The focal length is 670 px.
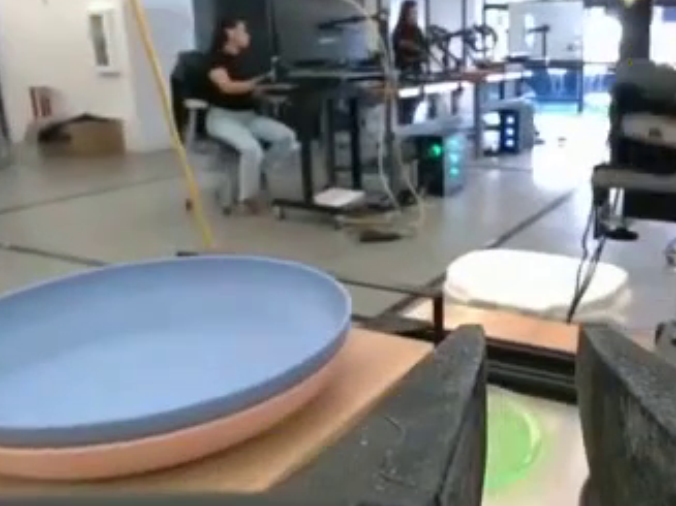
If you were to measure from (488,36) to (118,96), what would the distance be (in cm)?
301.7

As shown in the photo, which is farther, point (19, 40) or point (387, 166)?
point (19, 40)

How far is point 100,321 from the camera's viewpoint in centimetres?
39.2

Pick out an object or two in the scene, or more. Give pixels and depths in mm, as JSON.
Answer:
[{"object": "salmon plate", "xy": [116, 459], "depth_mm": 271}]

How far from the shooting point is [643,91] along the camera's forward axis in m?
0.27

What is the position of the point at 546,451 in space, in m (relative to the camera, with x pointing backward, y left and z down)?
(-0.519, -0.167, 0.160)

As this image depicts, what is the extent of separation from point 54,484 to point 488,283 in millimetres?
1178

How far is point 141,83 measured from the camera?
575.0 cm

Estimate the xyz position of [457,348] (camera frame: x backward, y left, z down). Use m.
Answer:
(-0.093, -0.017, 0.013)

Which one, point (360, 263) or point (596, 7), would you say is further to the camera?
point (596, 7)

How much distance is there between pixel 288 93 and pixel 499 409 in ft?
11.90

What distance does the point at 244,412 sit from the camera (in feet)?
0.92

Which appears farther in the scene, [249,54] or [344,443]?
[249,54]

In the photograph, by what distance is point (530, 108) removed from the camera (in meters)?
4.71

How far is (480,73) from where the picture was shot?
469.0cm

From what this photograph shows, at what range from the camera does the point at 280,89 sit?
13.126ft

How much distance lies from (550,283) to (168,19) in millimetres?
4991

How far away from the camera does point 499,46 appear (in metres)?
4.69
